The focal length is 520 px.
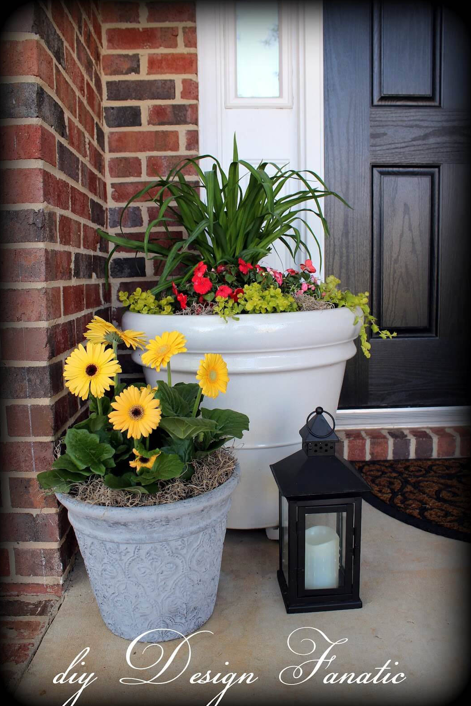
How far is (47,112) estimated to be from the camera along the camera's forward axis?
3.93 ft

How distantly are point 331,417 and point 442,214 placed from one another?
1.11 metres

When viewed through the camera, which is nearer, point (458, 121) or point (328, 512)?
point (328, 512)

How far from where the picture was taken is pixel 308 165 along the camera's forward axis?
2005 millimetres

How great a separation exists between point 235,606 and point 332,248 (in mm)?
1364

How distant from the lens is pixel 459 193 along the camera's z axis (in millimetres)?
2051

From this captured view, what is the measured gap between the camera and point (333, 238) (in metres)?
2.04

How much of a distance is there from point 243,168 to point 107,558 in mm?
1508

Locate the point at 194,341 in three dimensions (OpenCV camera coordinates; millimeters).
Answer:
(-102, -29, 1314)

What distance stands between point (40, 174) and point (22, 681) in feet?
3.34

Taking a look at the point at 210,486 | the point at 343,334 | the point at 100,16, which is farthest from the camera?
the point at 100,16

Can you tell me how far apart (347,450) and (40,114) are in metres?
1.54

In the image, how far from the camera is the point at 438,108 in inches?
79.6

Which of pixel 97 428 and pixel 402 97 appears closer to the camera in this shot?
pixel 97 428

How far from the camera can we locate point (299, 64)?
1.98 meters

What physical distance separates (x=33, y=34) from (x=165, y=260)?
74cm

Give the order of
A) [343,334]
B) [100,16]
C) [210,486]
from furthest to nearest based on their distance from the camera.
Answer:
1. [100,16]
2. [343,334]
3. [210,486]

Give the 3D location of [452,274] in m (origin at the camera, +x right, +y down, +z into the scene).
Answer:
(0.87, -0.31, 2.09)

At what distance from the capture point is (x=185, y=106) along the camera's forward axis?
1.87 meters

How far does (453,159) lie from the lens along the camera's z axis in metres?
2.04

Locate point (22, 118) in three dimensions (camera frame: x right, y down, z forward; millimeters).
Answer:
(-462, -509, 1133)

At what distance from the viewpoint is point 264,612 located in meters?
1.17

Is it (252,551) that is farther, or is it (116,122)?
(116,122)
